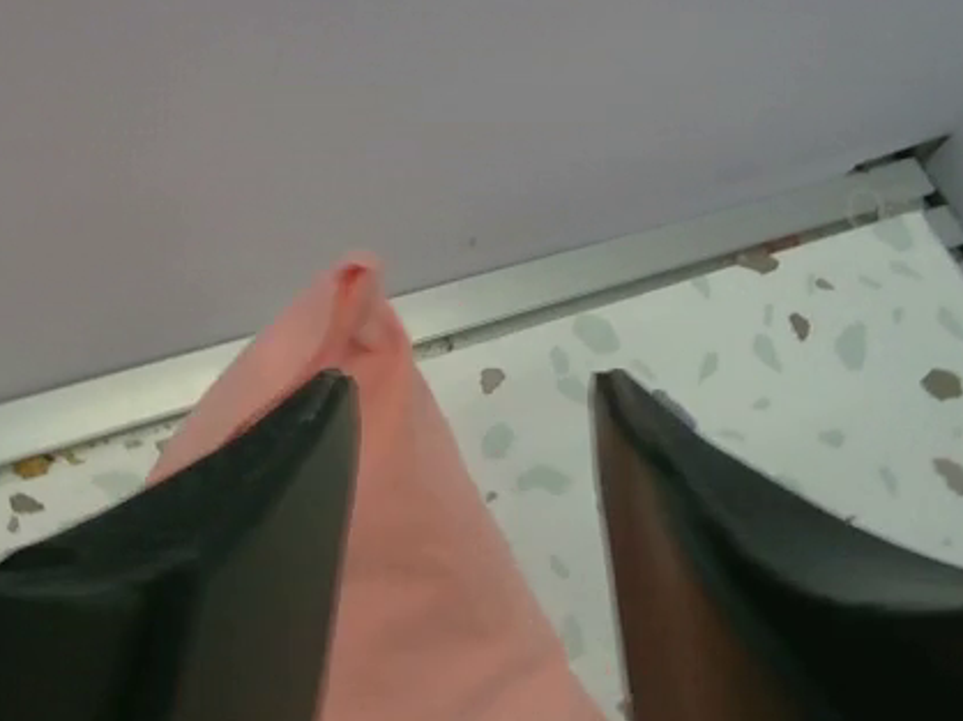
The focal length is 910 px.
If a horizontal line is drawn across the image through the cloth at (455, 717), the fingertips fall above it.
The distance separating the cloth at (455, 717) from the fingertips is 0.16 meters.
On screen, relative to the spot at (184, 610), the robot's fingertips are higher.
